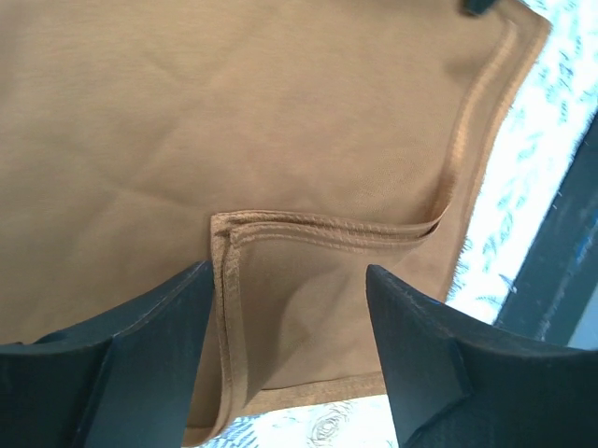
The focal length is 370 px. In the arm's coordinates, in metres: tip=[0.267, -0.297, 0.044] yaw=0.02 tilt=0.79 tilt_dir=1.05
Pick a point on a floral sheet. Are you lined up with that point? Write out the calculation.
Floral sheet: at (555, 105)
Spot straight below the gripper: (266, 256)
Offset right in the image ≈ 0.214 m
Offset up in the image ≈ 0.078 m
Image right, in the arm's axes = (cos(yaw), sin(yaw)) = (cos(0.02), sin(0.02)) = (1.000, 0.020)
Image up, in the arm's axes = (-sin(yaw), cos(yaw)) = (-0.020, 1.000)
Move = offset right · image right + offset up · image up = 0.214 · (1.000, 0.020) + 0.078 · (-0.020, 1.000) = (0.212, 0.082) m
Target = tip + move = (0.267, -0.297) + (0.212, 0.082) = (0.479, -0.215) m
Length of the move = √(0.212² + 0.082²) = 0.227 m
Lined up (within 0.02 m)? 0.227 ≥ 0.02, so no
